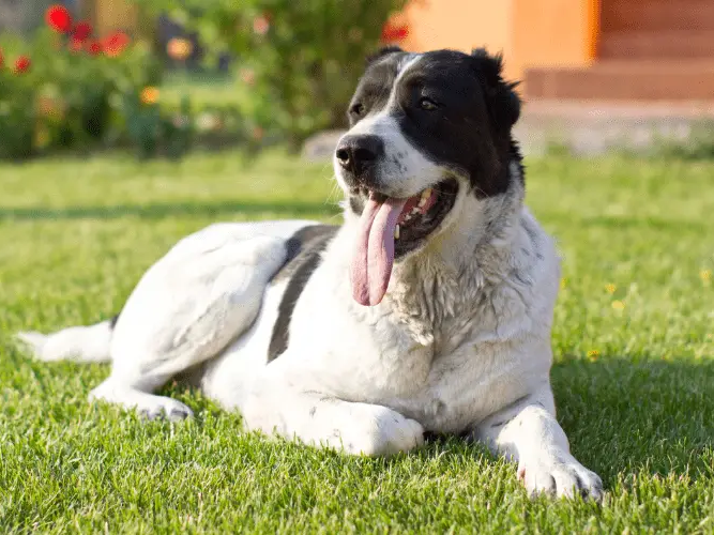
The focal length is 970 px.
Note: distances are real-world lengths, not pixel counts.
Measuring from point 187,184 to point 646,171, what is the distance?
477 centimetres

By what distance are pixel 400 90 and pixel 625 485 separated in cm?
151

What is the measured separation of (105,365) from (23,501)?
164 cm

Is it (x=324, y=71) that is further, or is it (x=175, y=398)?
(x=324, y=71)

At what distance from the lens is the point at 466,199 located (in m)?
3.37

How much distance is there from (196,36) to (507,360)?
28474 mm

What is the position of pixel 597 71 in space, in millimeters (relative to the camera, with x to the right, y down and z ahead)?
(2826, -2305, 11397)

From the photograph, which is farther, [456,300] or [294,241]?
[294,241]

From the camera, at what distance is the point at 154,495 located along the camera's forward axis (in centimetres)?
303

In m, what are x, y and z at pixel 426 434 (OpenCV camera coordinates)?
(0.25, 0.60, 3.49)

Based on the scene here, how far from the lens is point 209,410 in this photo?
3974 mm

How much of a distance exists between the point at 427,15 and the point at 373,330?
1134cm

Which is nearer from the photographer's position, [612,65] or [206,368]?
[206,368]

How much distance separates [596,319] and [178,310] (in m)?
2.38

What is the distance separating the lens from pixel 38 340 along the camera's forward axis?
476 centimetres

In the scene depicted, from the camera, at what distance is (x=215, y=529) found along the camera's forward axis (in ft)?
9.20

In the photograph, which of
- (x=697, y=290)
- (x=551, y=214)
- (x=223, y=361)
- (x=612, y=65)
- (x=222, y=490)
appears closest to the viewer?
(x=222, y=490)

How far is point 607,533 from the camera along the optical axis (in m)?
2.71

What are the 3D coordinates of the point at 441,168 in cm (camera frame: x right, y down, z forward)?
(29, -34, 331)

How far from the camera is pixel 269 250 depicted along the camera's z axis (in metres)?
4.27

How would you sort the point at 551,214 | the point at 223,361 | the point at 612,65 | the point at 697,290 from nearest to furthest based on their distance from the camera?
1. the point at 223,361
2. the point at 697,290
3. the point at 551,214
4. the point at 612,65

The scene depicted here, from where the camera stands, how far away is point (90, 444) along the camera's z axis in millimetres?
3518

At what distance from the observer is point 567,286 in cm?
605
